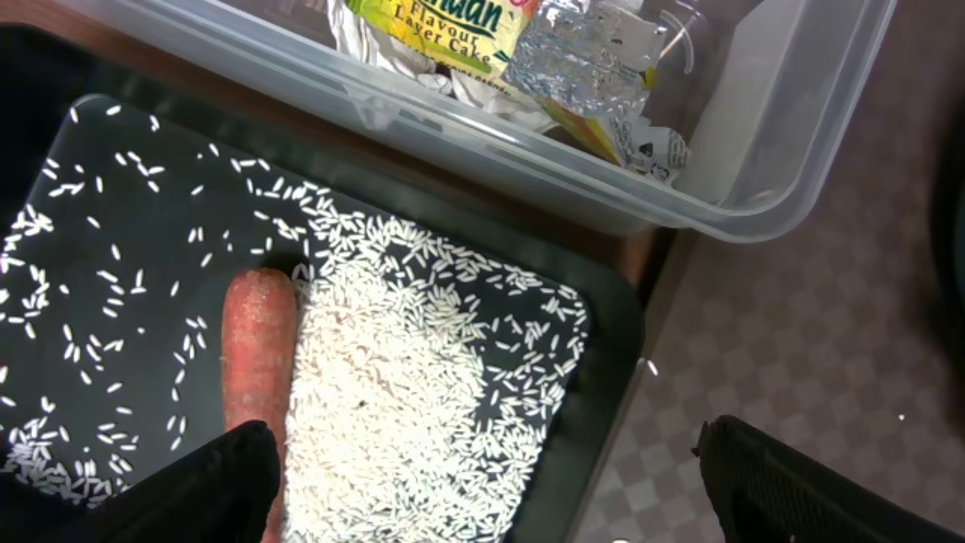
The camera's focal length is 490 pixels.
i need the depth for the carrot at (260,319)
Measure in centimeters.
It's roughly 18.6 centimeters from the lens.
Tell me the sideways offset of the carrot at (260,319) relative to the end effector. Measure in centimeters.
About 8.5 centimeters left, I think.
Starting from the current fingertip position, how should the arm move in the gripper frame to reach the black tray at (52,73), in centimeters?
It's 18.3 centimeters left, 5.8 centimeters up and 15.0 centimeters forward.
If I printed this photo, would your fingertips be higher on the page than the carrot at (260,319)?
No.
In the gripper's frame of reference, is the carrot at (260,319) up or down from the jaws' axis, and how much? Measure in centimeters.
In the gripper's frame, the vertical correction needed to align with the carrot at (260,319) is 2.5 centimeters down.
